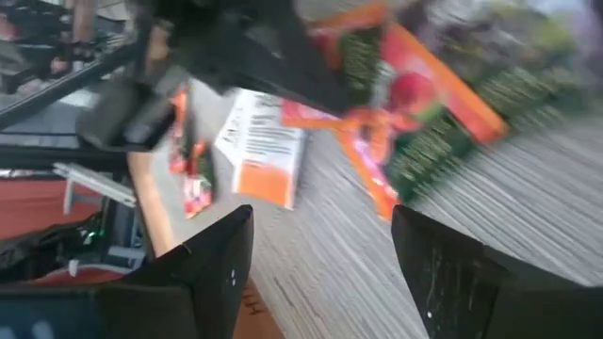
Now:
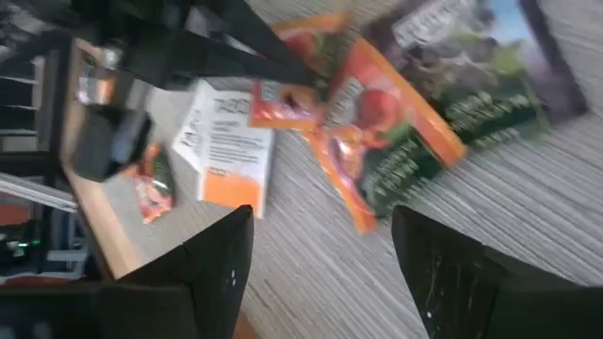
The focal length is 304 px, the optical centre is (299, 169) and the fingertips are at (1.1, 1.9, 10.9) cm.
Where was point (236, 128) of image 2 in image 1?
[272, 121]
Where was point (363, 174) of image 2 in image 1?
[391, 159]
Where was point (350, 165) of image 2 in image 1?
[377, 151]
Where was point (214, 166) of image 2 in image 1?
[249, 158]
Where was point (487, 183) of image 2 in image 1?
[528, 166]
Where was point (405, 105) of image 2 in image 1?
[438, 86]
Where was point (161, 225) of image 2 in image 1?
[201, 220]
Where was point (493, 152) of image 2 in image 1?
[533, 131]
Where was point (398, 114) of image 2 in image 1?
[430, 95]
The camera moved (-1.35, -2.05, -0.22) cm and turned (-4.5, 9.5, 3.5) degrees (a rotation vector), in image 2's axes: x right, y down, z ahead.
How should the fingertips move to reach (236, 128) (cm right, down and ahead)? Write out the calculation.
In image 1: (272, 121)
Lens distortion: small
With the camera's turn undone = (272, 121) rotated by (4.5, -9.5, -3.5) degrees = (215, 98)
Parallax in y = 98 - 128 = -30 px
Pixels from centre = 98 - 169 = -71 px
Depth = (focal length * move down - pixels from centre * move ahead) / parallax = (304 * (-2.05) - (-71) * (-0.22)) / (-30) = (-623.2 - 15.62) / (-30) = -638.82 / (-30) = 21.3 cm
Right of the camera = (x - centre x) * depth / focal length = (236 - 299) * 21.3 / 304 = -4.4 cm
Down from the camera = (y - centre y) * depth / focal length = (128 - 169) * 21.3 / 304 = -2.9 cm
From the fingertips = (right, down, depth) - fingertips = (-4.4, -2.9, 21.3) - (1.1, 1.9, 10.9) = (-5.5, -4.8, 10.4) cm
Between the fingers? no
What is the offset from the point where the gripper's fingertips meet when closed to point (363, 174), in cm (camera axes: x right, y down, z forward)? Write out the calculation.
In image 1: (391, 159)
Lens distortion: small
With the camera's turn undone = (391, 159) rotated by (4.5, -9.5, -3.5) degrees = (337, 132)
Parallax in y = 132 - 174 = -42 px
Pixels from centre = 132 - 169 = -37 px
Depth = (focal length * move down - pixels from centre * move ahead) / parallax = (304 * (-2.05) - (-37) * (-0.22)) / (-42) = (-623.2 - 8.14) / (-42) = -631.34 / (-42) = 15.0 cm
Right of the camera = (x - centre x) * depth / focal length = (363 - 299) * 15.0 / 304 = 3.2 cm
Down from the camera = (y - centre y) * depth / focal length = (174 - 169) * 15.0 / 304 = 0.2 cm
From the fingertips = (right, down, depth) - fingertips = (3.2, 0.2, 15.0) - (1.1, 1.9, 10.9) = (2.1, -1.7, 4.1) cm
Between the fingers? no
